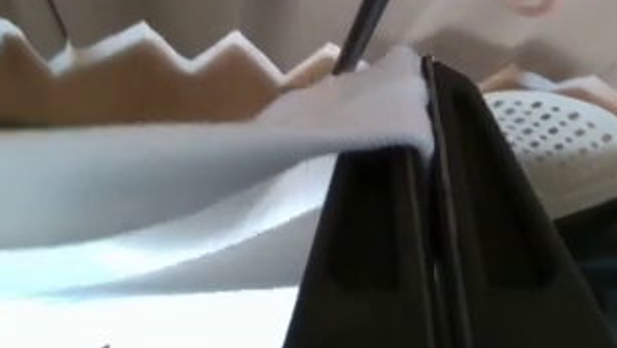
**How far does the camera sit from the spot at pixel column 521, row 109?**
109.9 centimetres

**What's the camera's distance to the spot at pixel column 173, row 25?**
120.6 centimetres

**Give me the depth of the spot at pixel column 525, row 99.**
107.1 centimetres

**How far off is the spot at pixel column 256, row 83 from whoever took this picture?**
133.9 centimetres

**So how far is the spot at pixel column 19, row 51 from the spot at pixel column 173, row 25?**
32.3 centimetres

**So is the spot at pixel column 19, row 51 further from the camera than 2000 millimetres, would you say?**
no

